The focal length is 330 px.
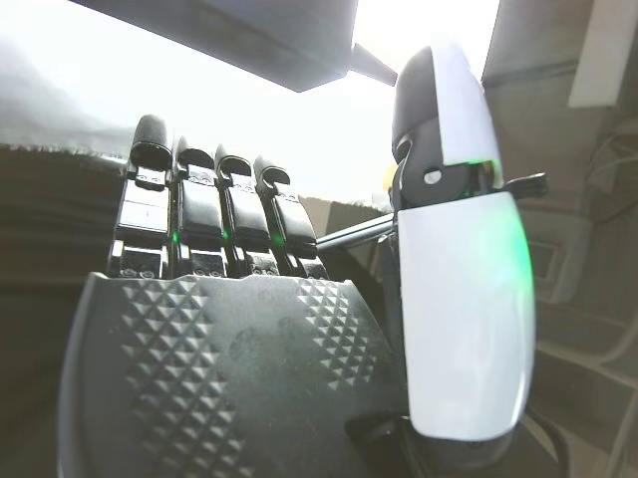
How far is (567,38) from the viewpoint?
1.705 meters

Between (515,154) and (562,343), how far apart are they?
48.01 inches

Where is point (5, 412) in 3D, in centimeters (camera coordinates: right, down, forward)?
(-39.4, 18.2, 38.5)

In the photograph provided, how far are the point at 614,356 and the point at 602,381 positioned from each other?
17.8cm

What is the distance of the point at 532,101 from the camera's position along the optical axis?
1885mm

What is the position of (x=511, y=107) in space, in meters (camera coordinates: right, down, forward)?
(1.094, -0.938, 1.962)

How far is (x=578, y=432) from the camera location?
202.4 cm

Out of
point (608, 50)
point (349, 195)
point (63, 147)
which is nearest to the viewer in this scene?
point (63, 147)

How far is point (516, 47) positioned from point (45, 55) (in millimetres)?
2326

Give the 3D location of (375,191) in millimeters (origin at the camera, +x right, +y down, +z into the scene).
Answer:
(84, -131, 610)

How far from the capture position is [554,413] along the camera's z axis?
2126 millimetres

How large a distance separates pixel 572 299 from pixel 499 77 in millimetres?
1429

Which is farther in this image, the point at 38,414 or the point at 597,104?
the point at 597,104

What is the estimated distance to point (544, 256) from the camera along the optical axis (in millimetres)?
1976

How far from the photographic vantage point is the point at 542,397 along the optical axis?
2.177 meters

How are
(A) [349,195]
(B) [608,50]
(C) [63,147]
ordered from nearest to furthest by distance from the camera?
1. (C) [63,147]
2. (A) [349,195]
3. (B) [608,50]

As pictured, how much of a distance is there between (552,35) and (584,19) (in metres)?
0.149

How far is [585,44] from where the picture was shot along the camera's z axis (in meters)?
1.581

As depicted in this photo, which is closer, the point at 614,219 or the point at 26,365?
the point at 26,365

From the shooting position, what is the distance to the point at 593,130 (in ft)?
5.666

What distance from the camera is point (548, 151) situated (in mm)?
1875

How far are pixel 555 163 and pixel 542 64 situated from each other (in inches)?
22.06

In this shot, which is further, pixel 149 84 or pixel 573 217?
pixel 573 217
